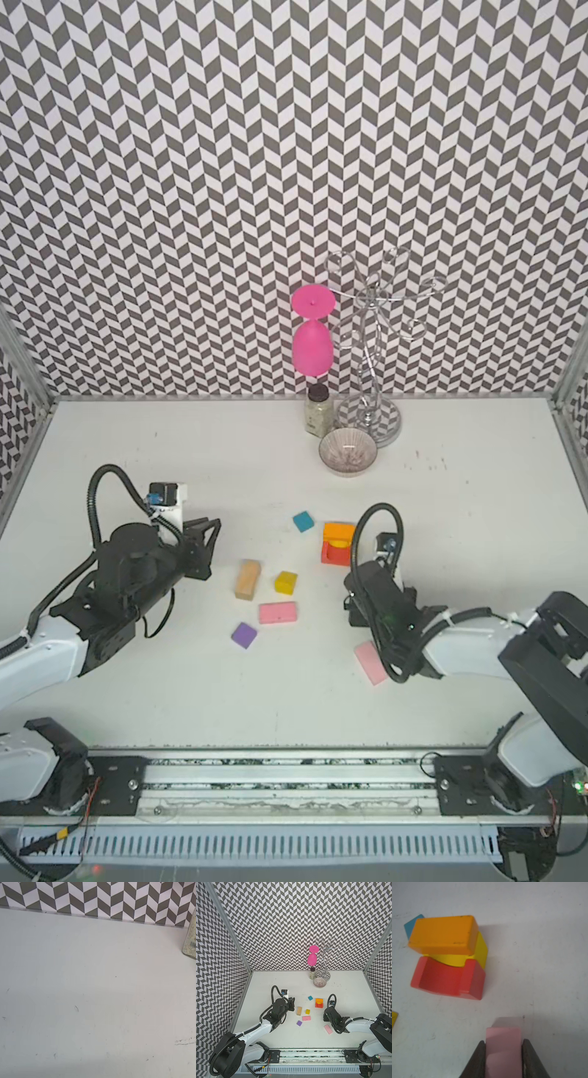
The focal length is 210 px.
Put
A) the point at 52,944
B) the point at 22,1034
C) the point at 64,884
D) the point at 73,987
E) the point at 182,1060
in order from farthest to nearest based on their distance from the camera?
the point at 64,884 > the point at 52,944 > the point at 73,987 > the point at 22,1034 > the point at 182,1060

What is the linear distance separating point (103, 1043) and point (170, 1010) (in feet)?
0.368

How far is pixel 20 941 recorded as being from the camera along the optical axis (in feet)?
1.315

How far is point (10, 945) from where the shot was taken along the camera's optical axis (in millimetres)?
393

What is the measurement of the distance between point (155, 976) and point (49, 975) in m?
0.159

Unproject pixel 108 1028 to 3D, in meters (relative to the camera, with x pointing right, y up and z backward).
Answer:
(0.014, -0.062, -0.290)

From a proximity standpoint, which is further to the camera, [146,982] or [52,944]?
[52,944]

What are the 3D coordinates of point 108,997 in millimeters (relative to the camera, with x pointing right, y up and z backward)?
(17, -26, -329)

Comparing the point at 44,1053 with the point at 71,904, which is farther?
the point at 71,904

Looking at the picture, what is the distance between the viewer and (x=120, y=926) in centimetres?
45.5

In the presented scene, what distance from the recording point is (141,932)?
0.447m

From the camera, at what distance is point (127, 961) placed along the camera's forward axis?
1.270 ft

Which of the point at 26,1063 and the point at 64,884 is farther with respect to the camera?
the point at 64,884

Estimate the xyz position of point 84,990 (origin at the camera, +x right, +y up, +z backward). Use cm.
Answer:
(-1.5, -1.6, -33.9)

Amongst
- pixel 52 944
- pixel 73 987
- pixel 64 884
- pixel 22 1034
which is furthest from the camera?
pixel 64 884

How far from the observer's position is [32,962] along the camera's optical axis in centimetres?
37.3

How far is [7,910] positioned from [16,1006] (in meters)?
0.194

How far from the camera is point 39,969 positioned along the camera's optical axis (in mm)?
365

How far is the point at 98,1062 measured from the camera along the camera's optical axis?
257 mm

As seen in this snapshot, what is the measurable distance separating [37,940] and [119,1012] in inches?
7.01

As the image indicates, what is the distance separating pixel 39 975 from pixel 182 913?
0.339 metres

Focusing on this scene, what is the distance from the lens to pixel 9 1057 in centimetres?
27.1

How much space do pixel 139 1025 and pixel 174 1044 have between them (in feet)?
0.180
